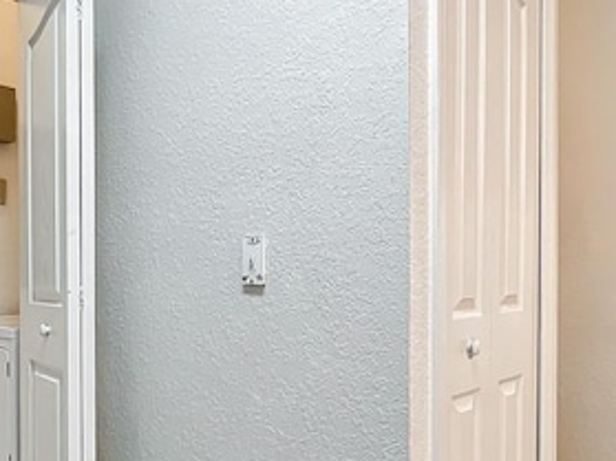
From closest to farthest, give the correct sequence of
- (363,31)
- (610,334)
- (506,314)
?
(363,31) < (506,314) < (610,334)

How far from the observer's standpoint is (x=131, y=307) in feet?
5.68

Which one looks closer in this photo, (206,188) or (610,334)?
(206,188)

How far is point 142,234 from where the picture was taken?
1.71m

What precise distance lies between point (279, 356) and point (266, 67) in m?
0.67

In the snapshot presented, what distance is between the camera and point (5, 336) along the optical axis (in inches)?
82.3

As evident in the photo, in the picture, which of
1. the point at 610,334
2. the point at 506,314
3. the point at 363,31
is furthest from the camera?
the point at 610,334

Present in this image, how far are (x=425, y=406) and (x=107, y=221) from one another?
3.83 feet

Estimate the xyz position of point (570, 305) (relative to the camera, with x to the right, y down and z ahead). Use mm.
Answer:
(1145, 338, 2577)

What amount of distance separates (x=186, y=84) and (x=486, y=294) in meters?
0.95

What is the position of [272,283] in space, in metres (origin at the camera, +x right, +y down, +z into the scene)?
(-0.08, 0.13, 1.35)

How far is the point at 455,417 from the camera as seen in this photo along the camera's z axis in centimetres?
128

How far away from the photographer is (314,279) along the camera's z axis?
1269 millimetres

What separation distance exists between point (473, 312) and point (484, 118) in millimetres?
463

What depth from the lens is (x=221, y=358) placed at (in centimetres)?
145

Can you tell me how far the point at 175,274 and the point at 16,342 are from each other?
2.77 ft

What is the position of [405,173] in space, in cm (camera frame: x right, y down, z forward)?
(18, -10, 113)

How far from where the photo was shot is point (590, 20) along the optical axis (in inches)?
102

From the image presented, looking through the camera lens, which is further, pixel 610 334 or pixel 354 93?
pixel 610 334

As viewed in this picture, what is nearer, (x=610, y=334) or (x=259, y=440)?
(x=259, y=440)

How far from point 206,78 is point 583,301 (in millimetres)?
1891

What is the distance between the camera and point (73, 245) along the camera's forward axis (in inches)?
63.6

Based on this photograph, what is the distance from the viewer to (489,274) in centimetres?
143
